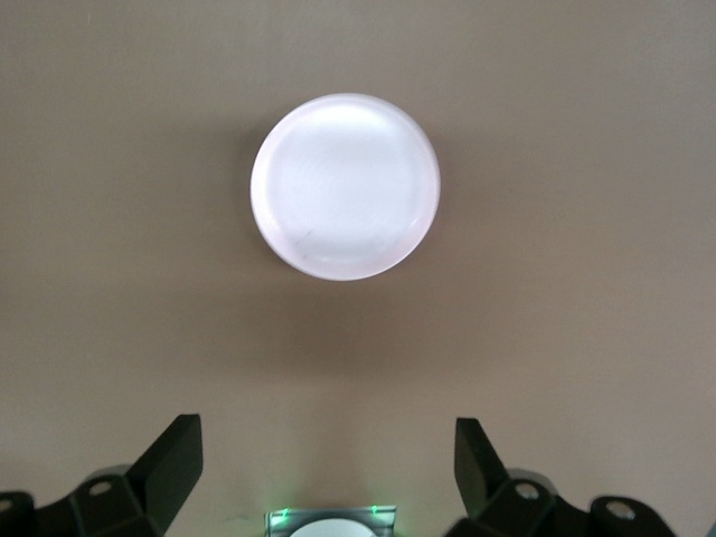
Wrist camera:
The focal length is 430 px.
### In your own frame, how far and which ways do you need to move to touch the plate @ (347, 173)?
It needs 0.0 inches to the right, 4.9 inches up and 11.3 inches forward.

